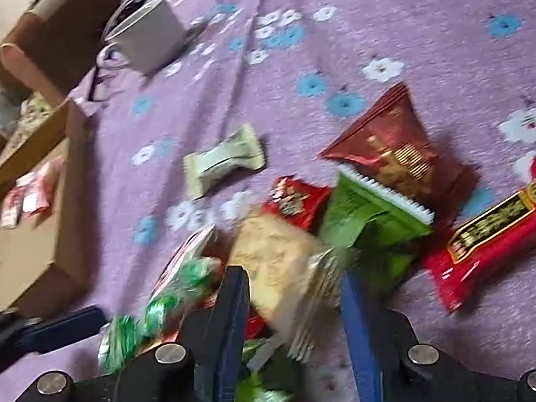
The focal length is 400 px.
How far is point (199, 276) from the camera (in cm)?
18.3
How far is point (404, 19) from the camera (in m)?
0.267
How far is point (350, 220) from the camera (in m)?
0.157
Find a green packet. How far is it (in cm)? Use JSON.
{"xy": [370, 219], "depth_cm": 15.2}
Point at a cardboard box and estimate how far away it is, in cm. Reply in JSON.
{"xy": [6, 265], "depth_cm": 35.9}
